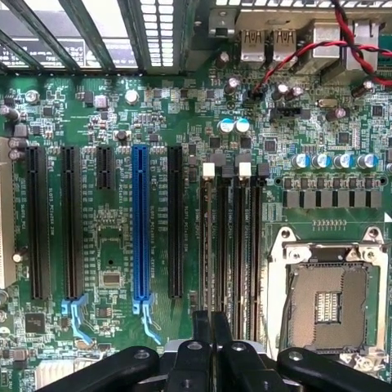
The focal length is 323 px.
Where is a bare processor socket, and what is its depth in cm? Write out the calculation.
Pixel: (325, 305)
Edge pixels: (267, 291), (385, 291)
Apparent span = 385 - 267 = 118 px
True span ≈ 7.6 cm
Distance = focal length · true span / apparent span = 323 · 7.6 / 118 = 20.8 cm
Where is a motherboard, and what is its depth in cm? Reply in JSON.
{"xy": [110, 105], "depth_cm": 19.1}
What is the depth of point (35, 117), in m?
0.190
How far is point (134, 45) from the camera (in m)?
0.151
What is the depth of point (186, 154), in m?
0.195
